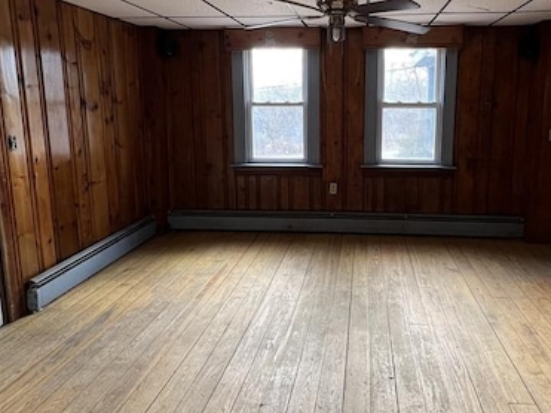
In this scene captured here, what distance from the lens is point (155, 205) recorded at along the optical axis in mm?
4723

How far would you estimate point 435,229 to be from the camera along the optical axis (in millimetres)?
4142

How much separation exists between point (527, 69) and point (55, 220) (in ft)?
14.7

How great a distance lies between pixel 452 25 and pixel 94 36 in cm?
335

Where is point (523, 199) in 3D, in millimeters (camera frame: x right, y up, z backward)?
(2643, 70, -3834)

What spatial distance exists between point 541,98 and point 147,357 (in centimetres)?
393

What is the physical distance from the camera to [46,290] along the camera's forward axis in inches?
126

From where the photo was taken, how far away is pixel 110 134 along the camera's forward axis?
3964 mm

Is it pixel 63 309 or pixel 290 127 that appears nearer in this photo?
pixel 63 309

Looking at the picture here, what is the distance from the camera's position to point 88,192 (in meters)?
3.72

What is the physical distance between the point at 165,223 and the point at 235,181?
3.09 feet

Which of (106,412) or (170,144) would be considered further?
(170,144)

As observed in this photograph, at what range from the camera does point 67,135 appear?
342 centimetres

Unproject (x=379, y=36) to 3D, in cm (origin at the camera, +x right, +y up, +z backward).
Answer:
(108, 177, -376)

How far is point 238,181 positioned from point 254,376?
265 centimetres

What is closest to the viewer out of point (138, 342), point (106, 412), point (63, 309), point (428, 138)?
point (106, 412)

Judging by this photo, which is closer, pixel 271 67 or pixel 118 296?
pixel 118 296

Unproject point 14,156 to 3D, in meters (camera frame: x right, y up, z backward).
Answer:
(-1.72, 0.37, -2.95)

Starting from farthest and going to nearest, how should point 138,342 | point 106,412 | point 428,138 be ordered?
point 428,138
point 138,342
point 106,412

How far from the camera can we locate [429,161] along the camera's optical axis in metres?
4.10

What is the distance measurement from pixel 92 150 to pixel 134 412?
7.90 feet

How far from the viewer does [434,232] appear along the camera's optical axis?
415 cm

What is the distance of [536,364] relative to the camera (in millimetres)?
2077
